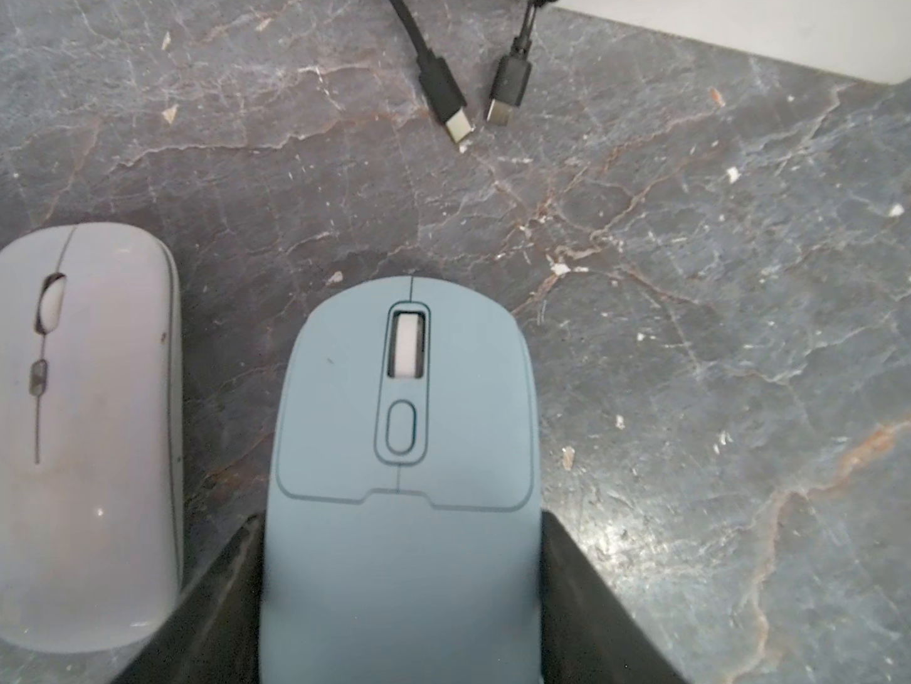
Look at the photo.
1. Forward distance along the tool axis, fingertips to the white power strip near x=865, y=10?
roughly 7.7 cm
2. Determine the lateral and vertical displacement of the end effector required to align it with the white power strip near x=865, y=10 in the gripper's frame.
right 13.1 cm / up 10.4 cm
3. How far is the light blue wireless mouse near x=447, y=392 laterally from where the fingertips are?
right 1.1 cm
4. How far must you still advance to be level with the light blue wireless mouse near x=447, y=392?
roughly 1.3 cm
